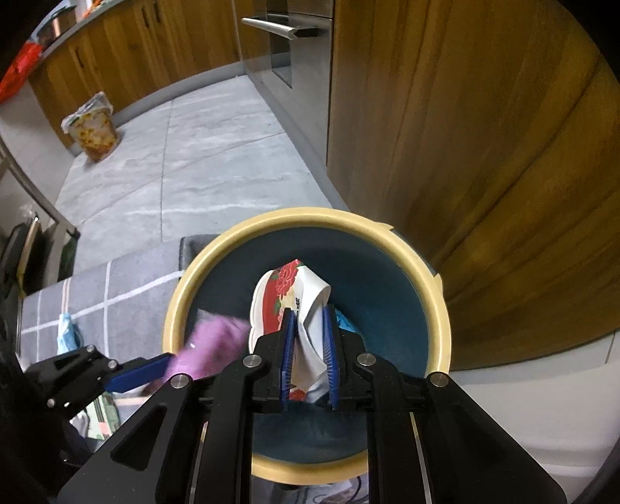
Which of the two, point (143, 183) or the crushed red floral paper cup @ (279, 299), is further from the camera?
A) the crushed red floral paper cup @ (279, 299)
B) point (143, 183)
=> B
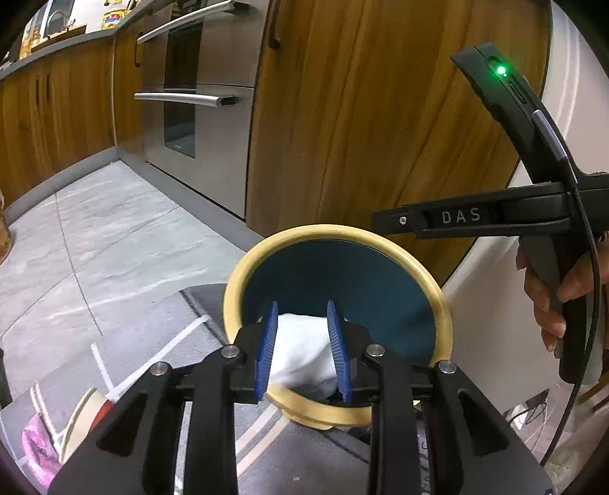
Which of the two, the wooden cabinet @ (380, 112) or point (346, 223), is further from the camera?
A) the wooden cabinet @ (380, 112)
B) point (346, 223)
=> B
